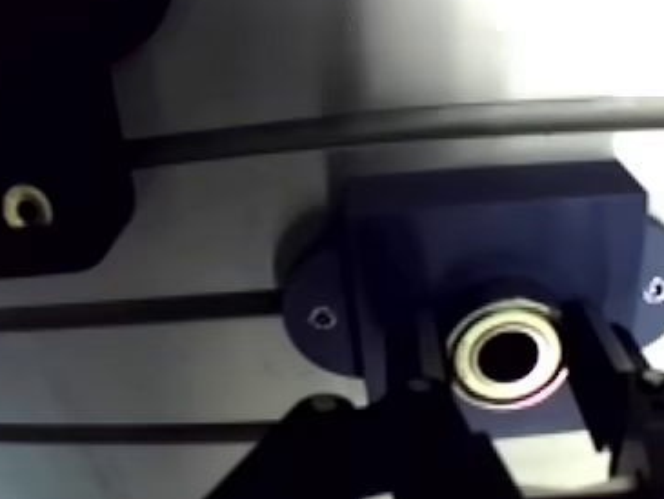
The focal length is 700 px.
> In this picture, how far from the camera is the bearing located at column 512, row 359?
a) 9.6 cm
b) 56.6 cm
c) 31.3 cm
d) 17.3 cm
d) 17.3 cm
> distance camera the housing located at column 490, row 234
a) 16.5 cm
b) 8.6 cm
a) 16.5 cm
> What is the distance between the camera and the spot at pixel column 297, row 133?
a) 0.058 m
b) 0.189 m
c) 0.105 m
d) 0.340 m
b) 0.189 m
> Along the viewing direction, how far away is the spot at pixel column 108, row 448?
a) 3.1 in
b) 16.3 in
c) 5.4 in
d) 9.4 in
d) 9.4 in
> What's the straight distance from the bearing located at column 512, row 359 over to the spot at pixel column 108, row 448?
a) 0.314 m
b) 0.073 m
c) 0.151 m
c) 0.151 m
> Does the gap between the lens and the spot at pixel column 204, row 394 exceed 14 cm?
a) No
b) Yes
b) Yes
